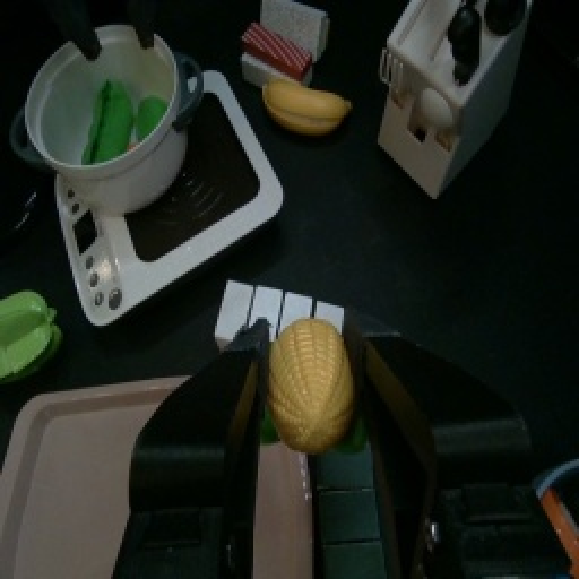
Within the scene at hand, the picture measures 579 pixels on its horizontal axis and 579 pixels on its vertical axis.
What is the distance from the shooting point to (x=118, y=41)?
33.0cm
